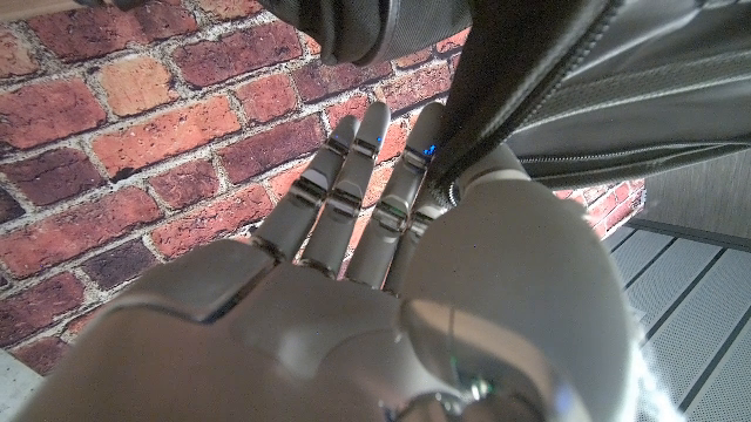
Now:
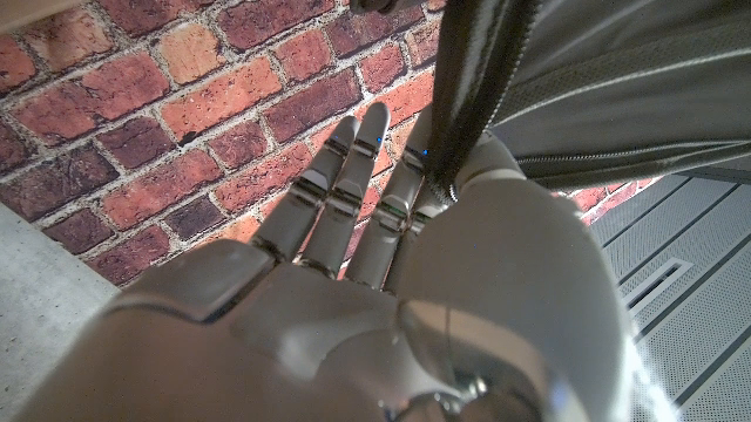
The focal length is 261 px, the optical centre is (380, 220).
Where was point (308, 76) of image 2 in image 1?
[270, 118]
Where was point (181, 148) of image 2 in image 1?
[113, 184]
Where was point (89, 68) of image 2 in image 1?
[2, 91]
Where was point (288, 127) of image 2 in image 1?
[244, 168]
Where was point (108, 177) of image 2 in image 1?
[8, 215]
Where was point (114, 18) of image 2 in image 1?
[44, 40]
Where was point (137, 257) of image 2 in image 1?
[36, 311]
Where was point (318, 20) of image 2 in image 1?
[284, 66]
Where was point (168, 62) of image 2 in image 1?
[107, 92]
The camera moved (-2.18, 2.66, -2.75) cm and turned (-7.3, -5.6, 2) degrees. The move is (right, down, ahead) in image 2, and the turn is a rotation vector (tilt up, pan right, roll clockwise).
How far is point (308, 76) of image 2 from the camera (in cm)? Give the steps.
Match in image 1: (270, 118)
Lens distortion: small, but non-square pixels can throw off triangulation
Depth by eye ≈ 46.8 cm
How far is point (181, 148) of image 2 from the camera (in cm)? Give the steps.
Match in image 1: (113, 184)
Lens distortion: small
Corrected for the turn = (113, 184) rotated by (7.3, 5.6, -2) degrees = (154, 163)
Shift in x = 154 - 181 = -27 px
Pixels from centre = 154 - 380 = -226 px
Depth = (focal length · move right - pixels from centre · move ahead) / shift = (261 · (-2.18) - (-226) · (-2.75)) / (-27) = (-568.98 - 621.5) / (-27) = -1190.48 / (-27) = 44.1 cm
